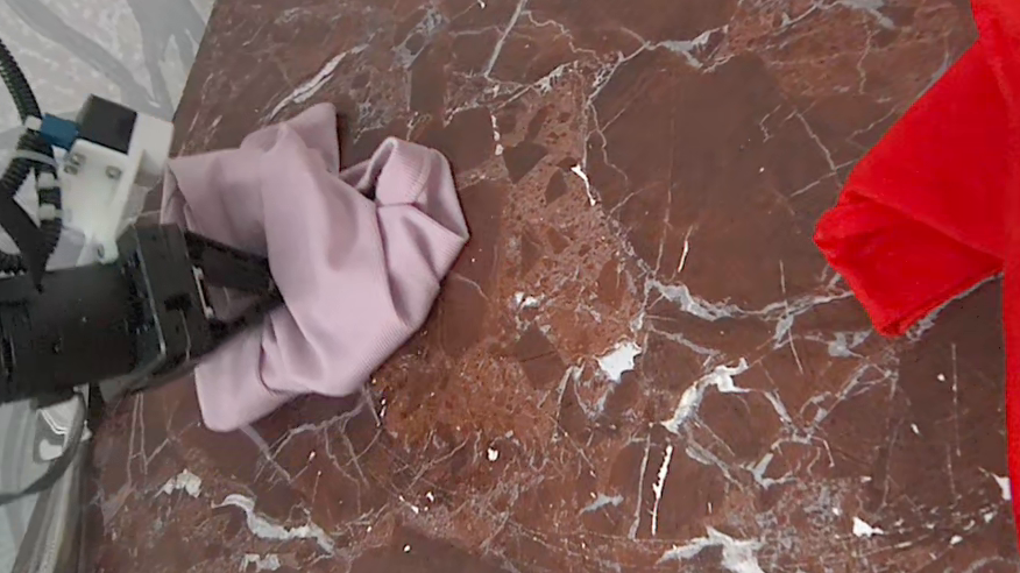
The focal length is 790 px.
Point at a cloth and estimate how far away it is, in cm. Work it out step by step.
Location: (362, 231)
Edge pixels: (275, 124), (356, 390)
Size in the image = sqrt((356 - 275)^2 + (390 - 124)^2) = 278 px
True size ≈ 15.9 cm
Depth = focal length * true size / size in the image = 790 * 15.9 / 278 = 45.2 cm
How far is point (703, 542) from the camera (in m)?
0.301
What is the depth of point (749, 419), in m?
0.306
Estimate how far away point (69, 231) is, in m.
0.423
